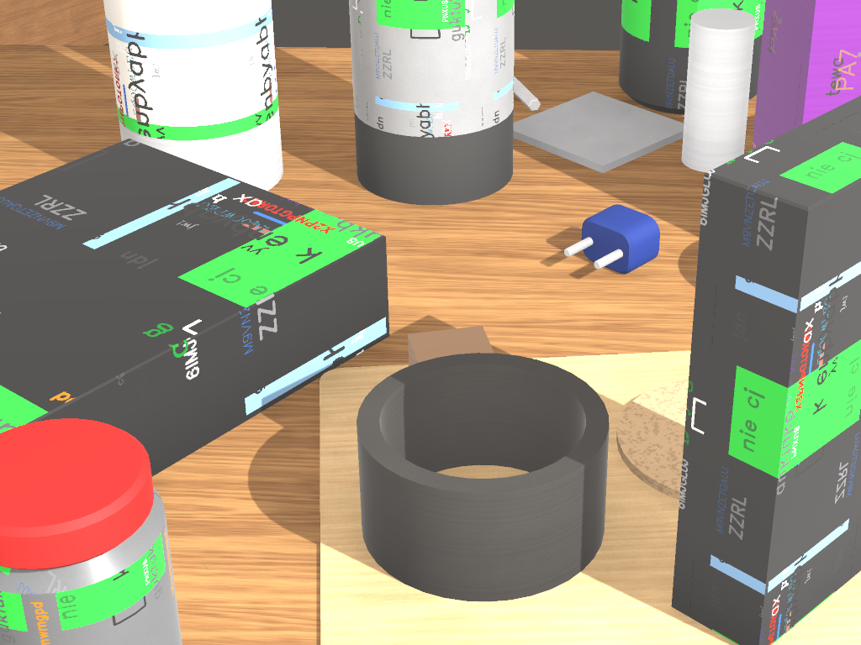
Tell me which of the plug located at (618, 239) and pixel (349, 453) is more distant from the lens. the plug located at (618, 239)
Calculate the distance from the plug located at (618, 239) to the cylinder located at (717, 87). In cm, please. 13.7 cm
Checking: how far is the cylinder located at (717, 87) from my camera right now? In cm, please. 85.0 cm
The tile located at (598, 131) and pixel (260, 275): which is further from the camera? the tile located at (598, 131)
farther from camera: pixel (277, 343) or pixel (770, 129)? pixel (770, 129)
